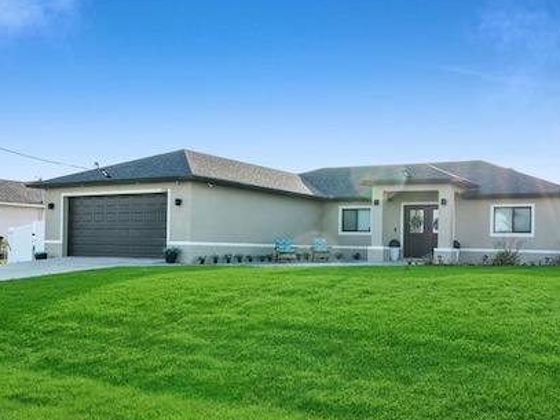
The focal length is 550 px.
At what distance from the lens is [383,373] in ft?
22.0

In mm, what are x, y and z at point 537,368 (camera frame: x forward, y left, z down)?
(6450, -3151, 1937)

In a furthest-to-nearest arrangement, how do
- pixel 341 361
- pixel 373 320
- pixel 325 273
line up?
pixel 325 273 > pixel 373 320 > pixel 341 361

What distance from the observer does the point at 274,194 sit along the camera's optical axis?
24698mm

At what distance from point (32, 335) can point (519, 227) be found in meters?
18.7

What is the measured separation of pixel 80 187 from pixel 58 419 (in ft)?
61.7

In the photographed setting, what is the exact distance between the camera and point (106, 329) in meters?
9.31

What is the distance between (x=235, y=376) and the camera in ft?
22.9

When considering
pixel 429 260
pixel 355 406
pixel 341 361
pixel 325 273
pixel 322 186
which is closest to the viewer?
pixel 355 406

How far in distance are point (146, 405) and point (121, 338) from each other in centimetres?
274

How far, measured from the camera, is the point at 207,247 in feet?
69.5

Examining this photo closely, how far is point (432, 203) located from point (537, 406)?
62.2 feet

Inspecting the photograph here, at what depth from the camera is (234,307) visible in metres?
9.81

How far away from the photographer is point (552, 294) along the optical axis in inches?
386

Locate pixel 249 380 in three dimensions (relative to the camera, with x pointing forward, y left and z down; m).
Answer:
(6.84, 0.37, 2.12)

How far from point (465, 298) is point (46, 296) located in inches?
334

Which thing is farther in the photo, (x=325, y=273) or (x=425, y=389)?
(x=325, y=273)

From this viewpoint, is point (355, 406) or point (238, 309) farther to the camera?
point (238, 309)

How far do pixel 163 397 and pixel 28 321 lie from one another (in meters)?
4.70

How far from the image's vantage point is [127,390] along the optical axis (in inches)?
273

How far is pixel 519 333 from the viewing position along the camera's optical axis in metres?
7.53

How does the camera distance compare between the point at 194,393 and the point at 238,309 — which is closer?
the point at 194,393

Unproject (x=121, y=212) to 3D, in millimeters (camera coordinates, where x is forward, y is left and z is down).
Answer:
(22811, 6288, 138)
